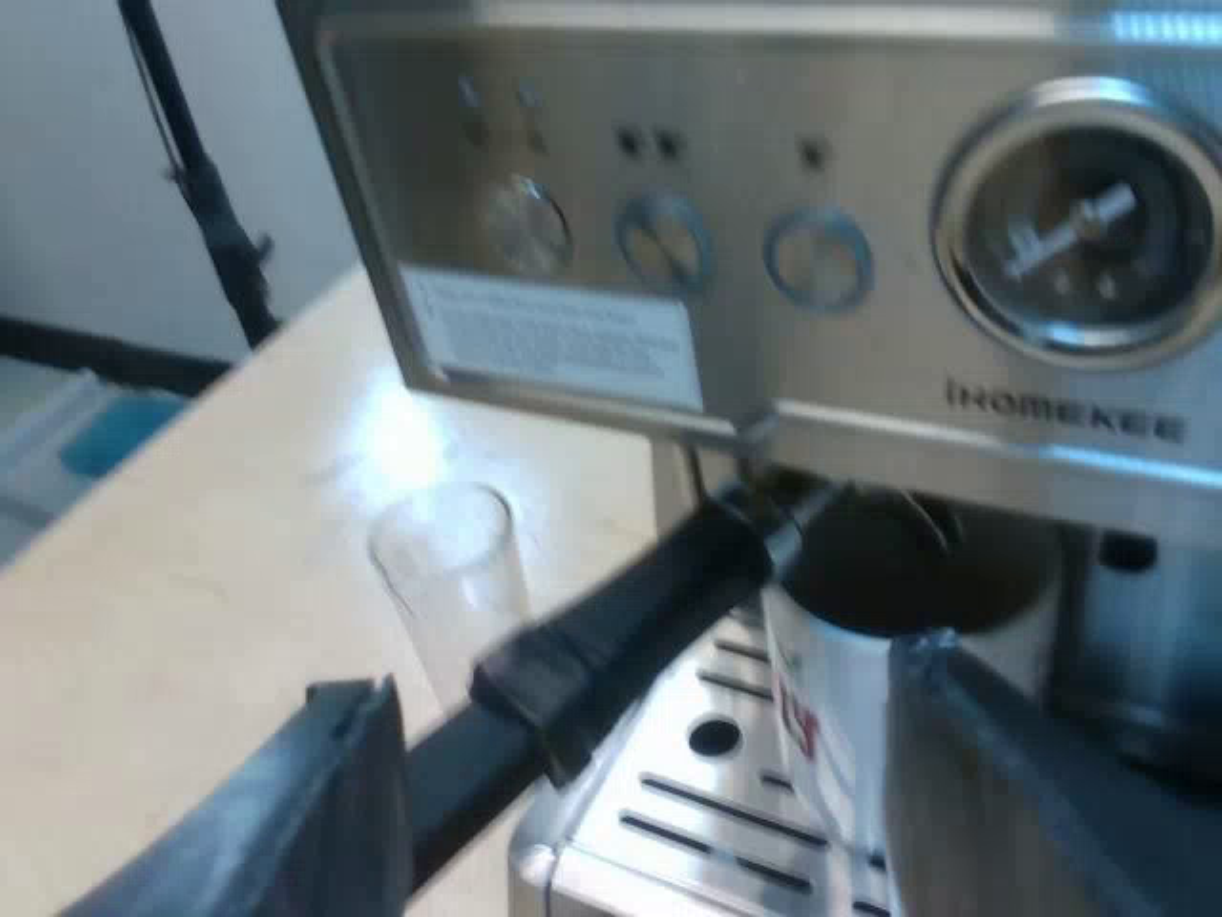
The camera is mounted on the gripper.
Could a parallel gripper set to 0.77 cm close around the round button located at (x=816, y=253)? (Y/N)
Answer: N
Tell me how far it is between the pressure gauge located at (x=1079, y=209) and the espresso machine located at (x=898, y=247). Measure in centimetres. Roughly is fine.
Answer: 3 cm
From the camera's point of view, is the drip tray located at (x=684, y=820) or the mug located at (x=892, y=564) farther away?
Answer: The drip tray
